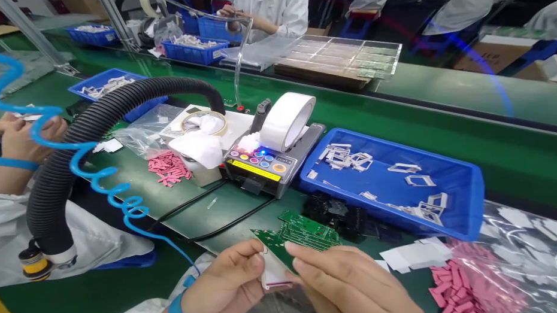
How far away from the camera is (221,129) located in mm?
320

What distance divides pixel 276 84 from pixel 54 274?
1.088m

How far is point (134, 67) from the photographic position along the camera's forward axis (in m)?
0.865

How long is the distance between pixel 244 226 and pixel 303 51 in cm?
85.5

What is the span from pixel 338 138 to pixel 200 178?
0.309m

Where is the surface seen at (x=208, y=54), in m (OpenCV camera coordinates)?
(-0.277, -0.534, 0.710)

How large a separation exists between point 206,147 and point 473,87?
0.905m

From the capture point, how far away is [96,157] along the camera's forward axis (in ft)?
1.228

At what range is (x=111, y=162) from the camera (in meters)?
0.379

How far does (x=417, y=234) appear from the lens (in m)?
0.368

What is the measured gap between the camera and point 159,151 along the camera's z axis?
385 mm

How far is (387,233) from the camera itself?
14.28 inches

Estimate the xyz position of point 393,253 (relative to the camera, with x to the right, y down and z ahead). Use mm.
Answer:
(173, 204, 335)

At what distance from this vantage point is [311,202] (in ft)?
1.172

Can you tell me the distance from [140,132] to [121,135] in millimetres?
111

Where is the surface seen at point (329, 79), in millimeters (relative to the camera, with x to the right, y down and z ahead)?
(158, -337, 689)

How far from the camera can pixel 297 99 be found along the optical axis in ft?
0.759

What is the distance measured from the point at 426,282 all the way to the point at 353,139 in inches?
12.62
